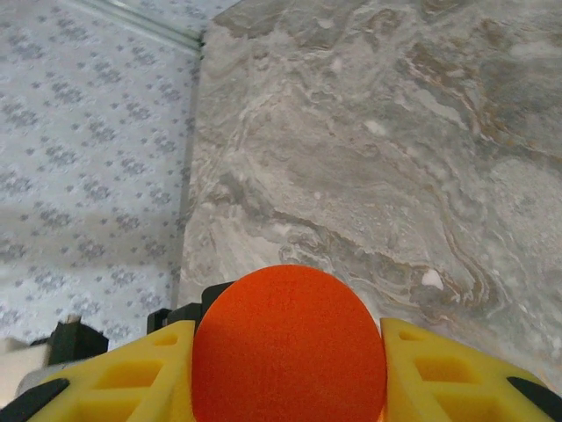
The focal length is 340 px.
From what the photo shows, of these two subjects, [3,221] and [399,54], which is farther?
[3,221]

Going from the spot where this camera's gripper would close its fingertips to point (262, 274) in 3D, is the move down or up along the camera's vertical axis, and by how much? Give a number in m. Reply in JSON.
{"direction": "up", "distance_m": 0.020}

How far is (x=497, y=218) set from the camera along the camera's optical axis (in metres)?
0.301

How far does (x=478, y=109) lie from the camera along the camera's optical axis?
31.7 cm

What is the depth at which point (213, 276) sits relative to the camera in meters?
0.632

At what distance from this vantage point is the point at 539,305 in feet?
0.902

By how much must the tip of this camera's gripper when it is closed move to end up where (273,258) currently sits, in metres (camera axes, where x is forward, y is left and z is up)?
(0.421, 0.014, -0.034)

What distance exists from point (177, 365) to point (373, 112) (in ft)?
1.264

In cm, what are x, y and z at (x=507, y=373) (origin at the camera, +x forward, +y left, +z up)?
(6.4, -4.2, -3.0)

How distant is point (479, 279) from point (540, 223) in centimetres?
6.8

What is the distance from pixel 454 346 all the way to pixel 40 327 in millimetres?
752

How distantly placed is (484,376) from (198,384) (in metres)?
0.052

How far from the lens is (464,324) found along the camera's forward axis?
31.5cm

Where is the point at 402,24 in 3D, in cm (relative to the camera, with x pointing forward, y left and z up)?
(38.0, -13.5, 20.9)

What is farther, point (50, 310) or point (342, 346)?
point (50, 310)

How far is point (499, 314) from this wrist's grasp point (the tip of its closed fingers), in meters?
0.281

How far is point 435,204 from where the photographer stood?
34.2cm

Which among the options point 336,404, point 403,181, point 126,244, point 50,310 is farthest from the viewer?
point 126,244

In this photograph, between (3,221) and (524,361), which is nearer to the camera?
(524,361)

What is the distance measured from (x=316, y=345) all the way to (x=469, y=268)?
0.293m

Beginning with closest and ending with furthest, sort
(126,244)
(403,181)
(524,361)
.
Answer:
(524,361)
(403,181)
(126,244)

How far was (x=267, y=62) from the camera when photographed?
553 millimetres

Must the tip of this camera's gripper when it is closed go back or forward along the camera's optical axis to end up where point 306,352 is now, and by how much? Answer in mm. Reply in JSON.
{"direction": "back", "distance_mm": 20}

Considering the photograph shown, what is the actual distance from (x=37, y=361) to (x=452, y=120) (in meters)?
0.361

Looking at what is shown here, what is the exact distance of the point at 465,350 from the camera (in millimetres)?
71

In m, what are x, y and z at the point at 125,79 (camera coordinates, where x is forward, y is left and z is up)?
(0.693, 0.320, 0.268)

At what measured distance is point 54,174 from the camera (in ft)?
2.043
